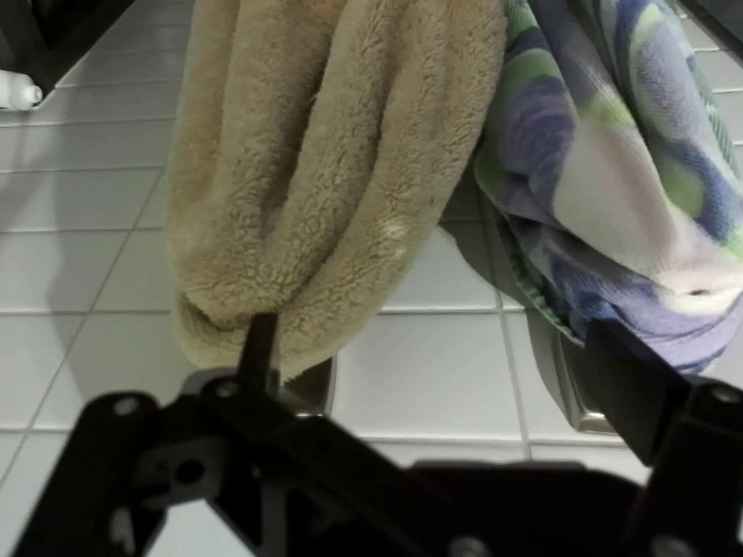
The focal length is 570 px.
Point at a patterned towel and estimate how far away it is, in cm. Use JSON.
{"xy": [605, 171], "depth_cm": 21.9}
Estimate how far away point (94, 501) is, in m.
0.083
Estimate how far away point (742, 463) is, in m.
0.089
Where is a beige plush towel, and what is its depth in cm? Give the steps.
Position in the image: (337, 90)
Edge pixels: (169, 189), (452, 189)
Apparent size = 452 - 169 = 283 px
Real size: about 12.0 cm
Distance from the camera = focal length * real size / apparent size = 570 * 12.0 / 283 = 24.2 cm
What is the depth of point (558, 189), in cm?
22.6
